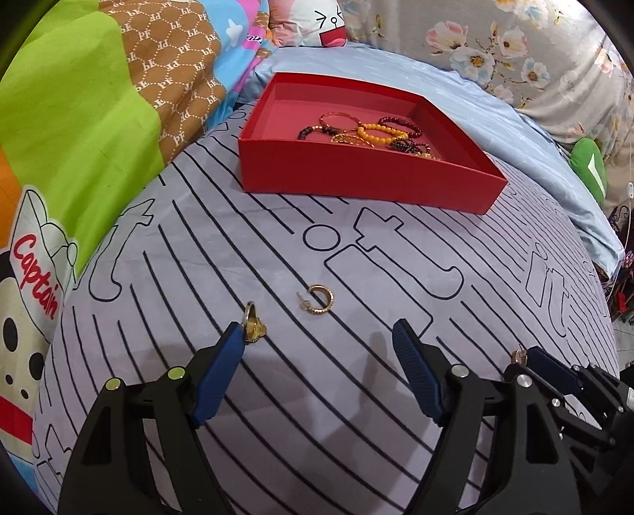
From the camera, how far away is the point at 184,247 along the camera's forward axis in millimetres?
147

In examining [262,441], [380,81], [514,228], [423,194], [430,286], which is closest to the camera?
[262,441]

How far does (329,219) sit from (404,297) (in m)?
0.08

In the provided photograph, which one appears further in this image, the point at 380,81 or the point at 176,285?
the point at 380,81

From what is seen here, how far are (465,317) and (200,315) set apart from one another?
170 mm

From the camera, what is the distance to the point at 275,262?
0.15 m

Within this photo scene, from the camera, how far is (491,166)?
0.19m

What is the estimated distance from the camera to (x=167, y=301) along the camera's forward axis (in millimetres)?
125

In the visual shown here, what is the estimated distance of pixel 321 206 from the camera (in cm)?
18.7

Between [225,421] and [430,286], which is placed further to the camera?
[430,286]

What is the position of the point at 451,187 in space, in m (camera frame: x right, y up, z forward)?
(0.117, 0.062, 0.183)

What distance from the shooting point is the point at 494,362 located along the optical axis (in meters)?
0.12

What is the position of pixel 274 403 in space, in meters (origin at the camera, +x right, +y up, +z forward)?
(-0.021, -0.072, 0.104)

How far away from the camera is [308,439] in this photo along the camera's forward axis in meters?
0.10

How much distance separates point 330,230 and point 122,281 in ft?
0.50

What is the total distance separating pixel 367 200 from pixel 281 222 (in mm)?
77

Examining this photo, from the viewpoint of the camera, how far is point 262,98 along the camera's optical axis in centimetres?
21.2
